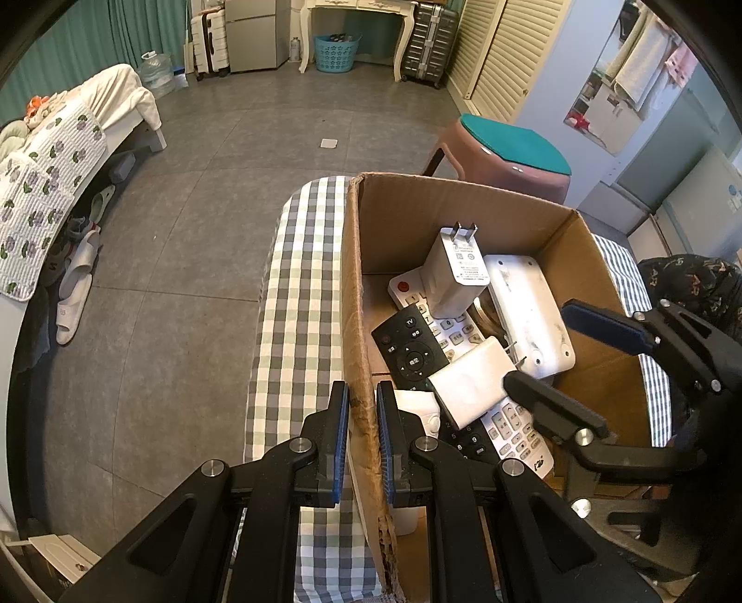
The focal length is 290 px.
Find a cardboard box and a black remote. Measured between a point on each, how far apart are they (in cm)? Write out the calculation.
Cardboard box: pixel (395, 216), depth ≈ 17.8 cm
Black remote: pixel (413, 355), depth ≈ 19.7 cm
Gap across the image ≈ 9.3 cm
Depth gap = 19.7 - 17.8 = 1.9 cm
Distance = √(gap across the image² + depth gap²) = √(9.3² + 1.9²) = 9.5 cm
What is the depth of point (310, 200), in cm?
28.0
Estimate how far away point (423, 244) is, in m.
0.20
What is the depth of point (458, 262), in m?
0.18
